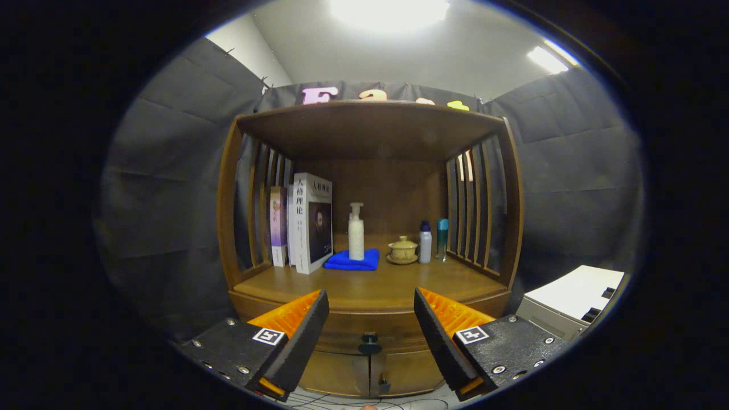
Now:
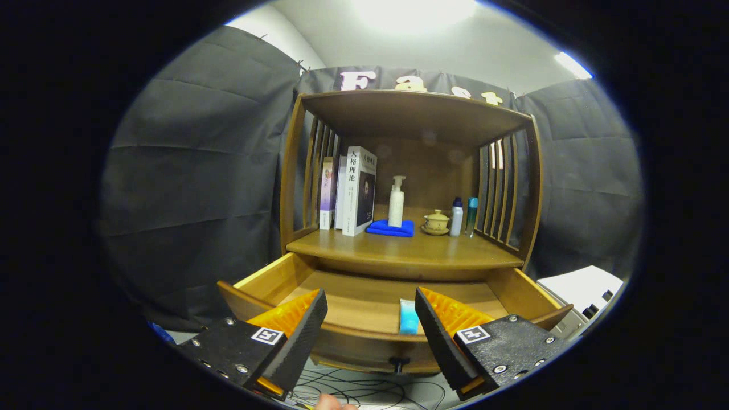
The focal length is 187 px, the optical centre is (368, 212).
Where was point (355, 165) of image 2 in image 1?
[302, 196]
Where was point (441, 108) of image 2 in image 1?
[402, 119]
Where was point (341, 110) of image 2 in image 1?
[287, 131]
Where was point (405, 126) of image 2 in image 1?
[359, 144]
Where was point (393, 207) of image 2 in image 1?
[352, 238]
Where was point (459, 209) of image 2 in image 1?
[427, 234]
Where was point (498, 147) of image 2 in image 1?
[466, 158]
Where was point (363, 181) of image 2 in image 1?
[314, 212]
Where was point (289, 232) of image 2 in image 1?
[234, 273]
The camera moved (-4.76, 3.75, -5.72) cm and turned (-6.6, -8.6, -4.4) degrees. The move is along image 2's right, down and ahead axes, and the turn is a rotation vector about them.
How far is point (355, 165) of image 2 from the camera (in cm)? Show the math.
Same point in image 1: (302, 196)
Lens distortion: too large to triangulate
Depth ≈ 46.7 cm
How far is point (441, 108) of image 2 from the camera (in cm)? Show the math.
Same point in image 1: (402, 119)
Lens distortion: too large to triangulate
Depth ≈ 33.4 cm
